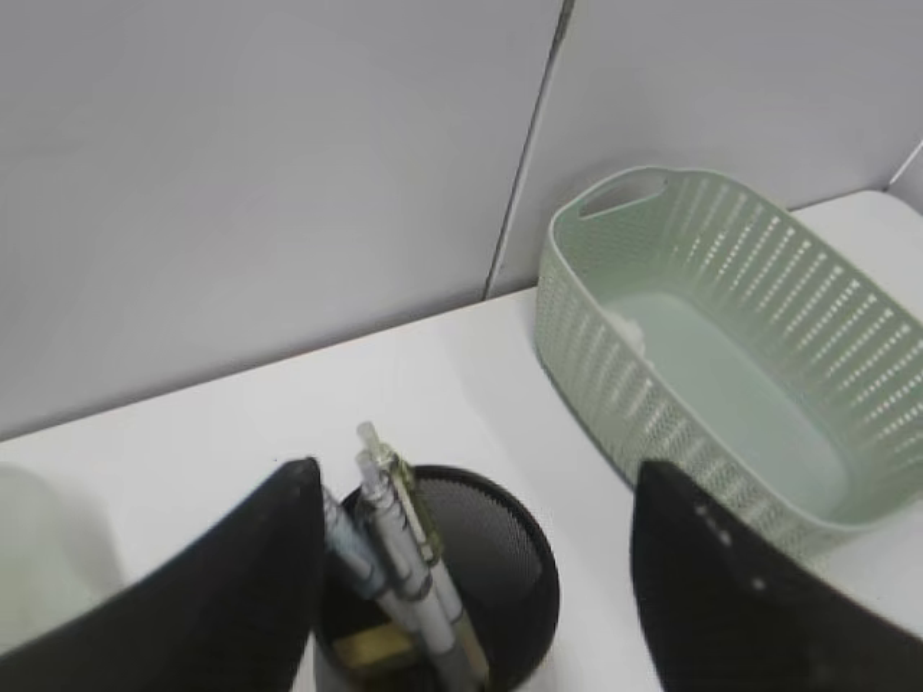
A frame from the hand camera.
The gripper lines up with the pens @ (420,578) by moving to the left.
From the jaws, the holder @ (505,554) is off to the right as seen in the photo.
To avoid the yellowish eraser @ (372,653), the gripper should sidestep right.
